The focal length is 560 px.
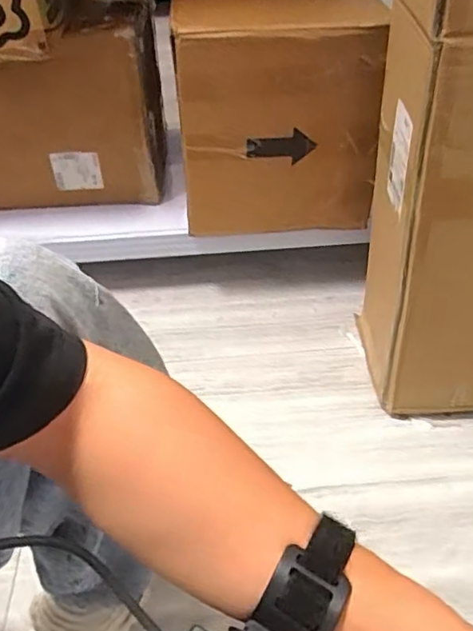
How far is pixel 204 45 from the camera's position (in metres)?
0.71

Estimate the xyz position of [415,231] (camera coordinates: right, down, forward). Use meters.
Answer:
(0.207, -0.097, 0.633)

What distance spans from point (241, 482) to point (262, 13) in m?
0.64

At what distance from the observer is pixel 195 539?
0.945ft

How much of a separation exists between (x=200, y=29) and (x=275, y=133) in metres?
0.18

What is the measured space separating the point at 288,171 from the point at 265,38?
0.21 meters

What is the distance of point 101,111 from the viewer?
34.30 inches

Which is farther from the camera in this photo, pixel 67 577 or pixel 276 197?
pixel 276 197

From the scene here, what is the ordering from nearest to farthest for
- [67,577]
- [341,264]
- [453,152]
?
[67,577]
[453,152]
[341,264]

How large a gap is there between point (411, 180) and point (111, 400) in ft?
1.45

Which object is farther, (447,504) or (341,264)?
(341,264)

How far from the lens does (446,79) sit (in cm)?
50.6

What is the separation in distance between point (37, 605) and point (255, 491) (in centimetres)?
46.9

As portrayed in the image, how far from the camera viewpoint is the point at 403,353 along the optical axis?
774 mm

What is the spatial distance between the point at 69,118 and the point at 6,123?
3.93 inches

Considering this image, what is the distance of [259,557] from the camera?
28.2 centimetres

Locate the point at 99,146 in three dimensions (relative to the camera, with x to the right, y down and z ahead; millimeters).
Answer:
(-228, -281, 916)

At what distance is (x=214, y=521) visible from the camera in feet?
0.94

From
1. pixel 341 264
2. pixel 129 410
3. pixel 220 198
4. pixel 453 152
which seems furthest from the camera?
pixel 341 264

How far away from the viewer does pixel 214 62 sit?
0.72 m

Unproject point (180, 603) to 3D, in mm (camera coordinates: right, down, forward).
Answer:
(-61, 319, 668)

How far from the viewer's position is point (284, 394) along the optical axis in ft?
2.90

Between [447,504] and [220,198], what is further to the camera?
[220,198]
